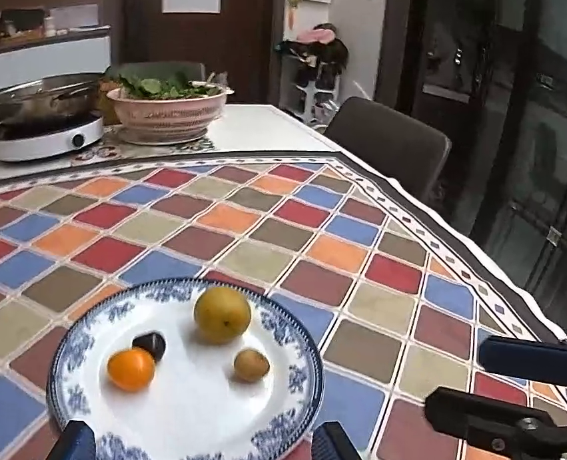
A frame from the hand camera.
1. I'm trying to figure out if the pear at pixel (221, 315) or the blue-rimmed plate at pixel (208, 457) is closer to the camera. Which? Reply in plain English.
Pretty sure it's the blue-rimmed plate.
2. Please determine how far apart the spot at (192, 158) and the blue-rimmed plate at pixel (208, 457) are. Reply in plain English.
Roughly 603mm in a straight line.
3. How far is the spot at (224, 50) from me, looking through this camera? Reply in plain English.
The camera is 2320mm from the spot at (224, 50).
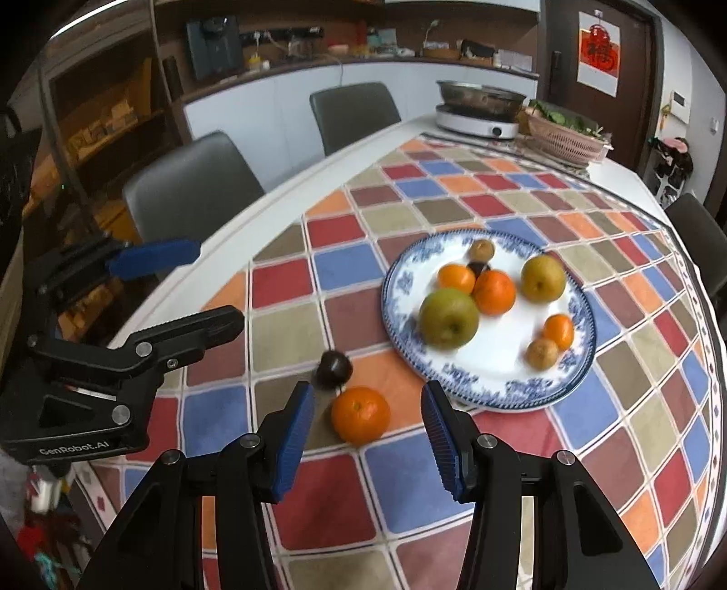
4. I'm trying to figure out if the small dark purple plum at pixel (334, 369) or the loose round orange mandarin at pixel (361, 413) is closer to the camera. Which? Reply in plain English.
Pretty sure it's the loose round orange mandarin.
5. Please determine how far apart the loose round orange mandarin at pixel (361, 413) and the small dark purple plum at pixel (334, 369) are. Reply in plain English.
Roughly 44mm in a straight line.
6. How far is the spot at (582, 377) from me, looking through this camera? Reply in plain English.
The camera is 179mm from the spot at (582, 377).
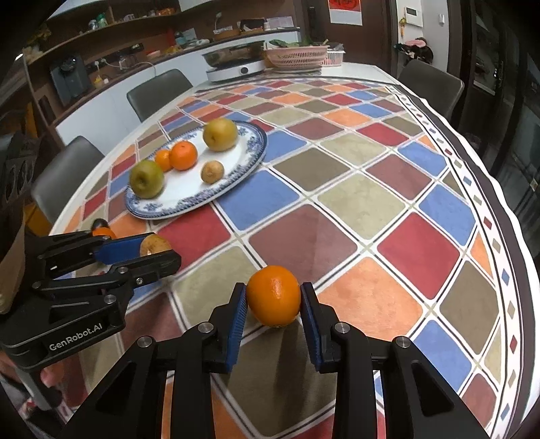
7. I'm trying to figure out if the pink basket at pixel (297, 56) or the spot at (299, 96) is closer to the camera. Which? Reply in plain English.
Pretty sure it's the spot at (299, 96).
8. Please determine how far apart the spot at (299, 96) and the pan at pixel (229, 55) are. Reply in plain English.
Roughly 433mm in a straight line.
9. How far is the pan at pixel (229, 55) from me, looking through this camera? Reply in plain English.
The camera is 544mm from the pan at pixel (229, 55).
